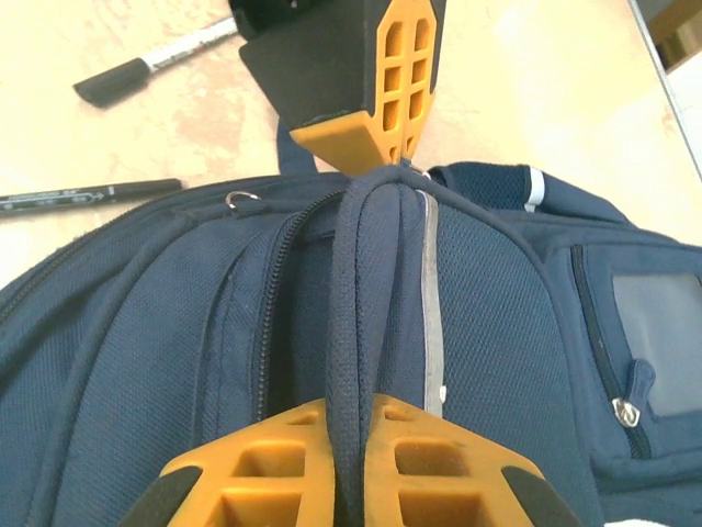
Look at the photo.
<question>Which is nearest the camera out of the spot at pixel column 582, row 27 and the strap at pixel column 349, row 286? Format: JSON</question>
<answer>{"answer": "strap at pixel column 349, row 286"}</answer>
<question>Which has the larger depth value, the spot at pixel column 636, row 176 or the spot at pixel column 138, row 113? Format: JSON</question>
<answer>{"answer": "spot at pixel column 636, row 176"}</answer>
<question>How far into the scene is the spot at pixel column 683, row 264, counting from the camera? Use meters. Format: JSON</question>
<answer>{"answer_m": 0.276}</answer>
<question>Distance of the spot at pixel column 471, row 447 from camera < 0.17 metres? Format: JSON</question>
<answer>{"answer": true}</answer>
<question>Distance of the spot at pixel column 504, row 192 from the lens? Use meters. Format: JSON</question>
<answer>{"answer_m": 0.273}</answer>
